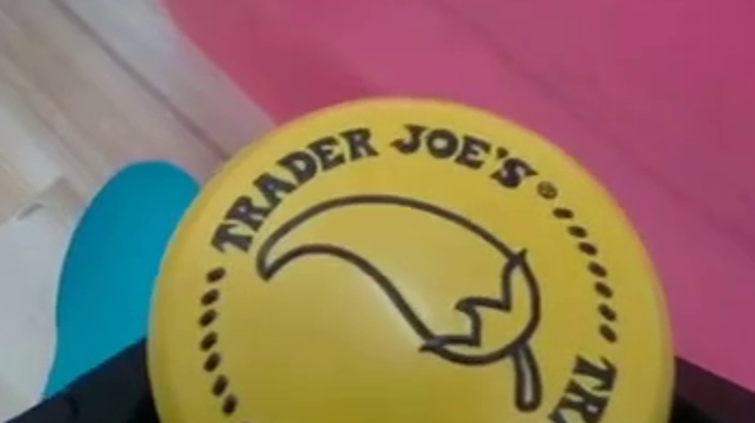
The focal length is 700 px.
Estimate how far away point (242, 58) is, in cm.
17.5
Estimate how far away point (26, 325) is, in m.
0.173
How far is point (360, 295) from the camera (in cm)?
6.9
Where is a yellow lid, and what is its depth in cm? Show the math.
Pixel: (411, 334)
Opposite edges: (146, 348), (672, 348)
Size in the image = 672 - 146 = 526 px
Actual size: about 5.2 cm
Distance from the camera = focal length * actual size / size in the image = 700 * 5.2 / 526 = 6.9 cm
